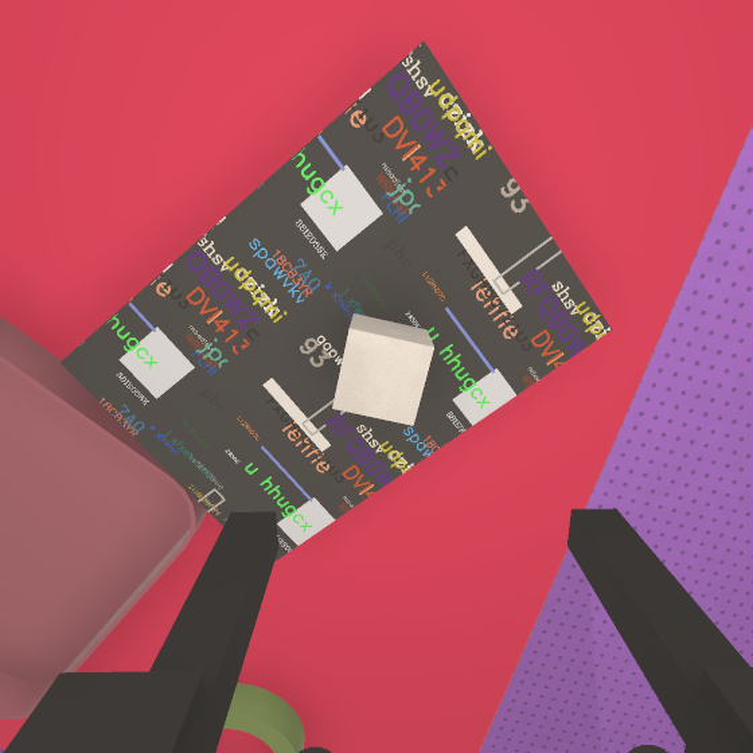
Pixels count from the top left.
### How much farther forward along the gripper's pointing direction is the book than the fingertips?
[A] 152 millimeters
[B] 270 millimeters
[A]

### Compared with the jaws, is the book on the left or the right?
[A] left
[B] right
[A]

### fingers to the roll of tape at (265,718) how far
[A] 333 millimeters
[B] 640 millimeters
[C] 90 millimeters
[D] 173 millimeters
[A]

